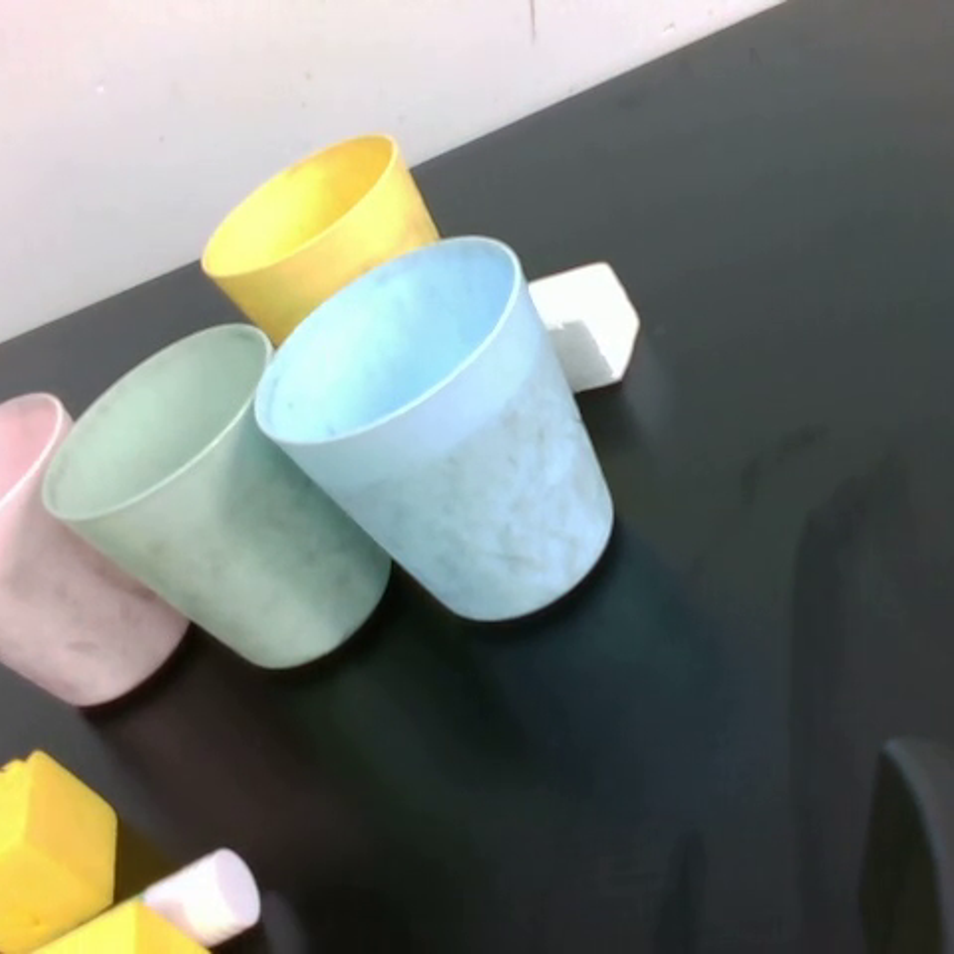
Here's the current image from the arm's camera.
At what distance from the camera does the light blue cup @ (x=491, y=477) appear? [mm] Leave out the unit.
278
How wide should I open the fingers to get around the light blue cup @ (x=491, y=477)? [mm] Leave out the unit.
64
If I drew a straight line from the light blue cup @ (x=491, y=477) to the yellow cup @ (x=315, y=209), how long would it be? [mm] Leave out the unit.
207
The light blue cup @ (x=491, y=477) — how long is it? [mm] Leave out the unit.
100
